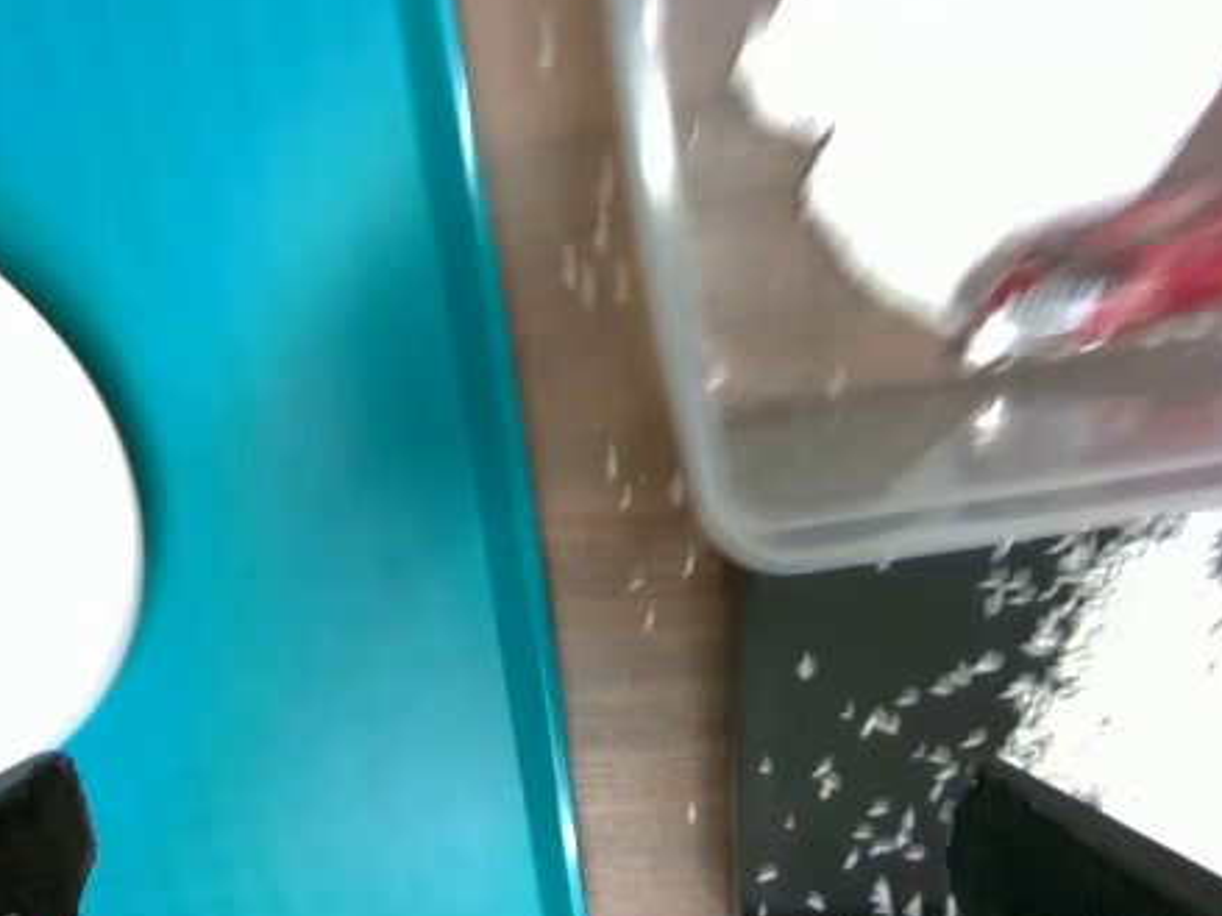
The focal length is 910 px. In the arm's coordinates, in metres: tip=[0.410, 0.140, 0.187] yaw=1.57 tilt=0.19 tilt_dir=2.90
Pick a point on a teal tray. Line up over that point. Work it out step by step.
Teal tray: pixel (185, 140)
Going straight down, the gripper lands at: (490, 438)
Offset right in the picture: about -0.088 m
Offset up in the picture: about 0.088 m
Picture right, in the arm's axes = (cos(yaw), sin(yaw)) = (cos(1.57), sin(1.57)) = (0.001, 1.000)
Picture up, in the arm's axes = (-sin(yaw), cos(yaw)) = (-1.000, 0.001)
Move = offset right * picture right + offset up * picture up = -0.088 * (0.001, 1.000) + 0.088 * (-1.000, 0.001) = (-0.088, -0.088) m
Target = tip + move = (0.410, 0.140) + (-0.088, -0.088) = (0.322, 0.052) m
Length of the move = sqrt((-0.088)^2 + (-0.088)^2) = 0.124 m
Lined up before moving (within 0.02 m)? 0.124 >= 0.02, so no
